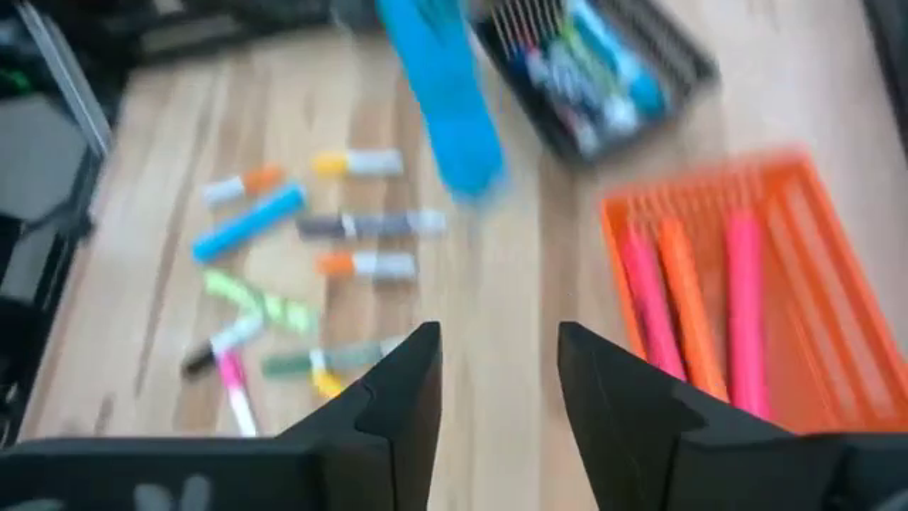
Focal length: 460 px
nearest to tool tip (the orange marker at (260, 179) vs the orange basket at (837, 382)) ... the orange basket
nearest to tool tip (the light blue marker at (281, 203) vs the black basket at (683, 66)) ... the black basket
the orange-capped marker at (376, 264) horizontal offset from tool tip ... 7.3 centimetres to the left
camera-to-orange-capped marker at (376, 264) distance ... 36.4 centimetres
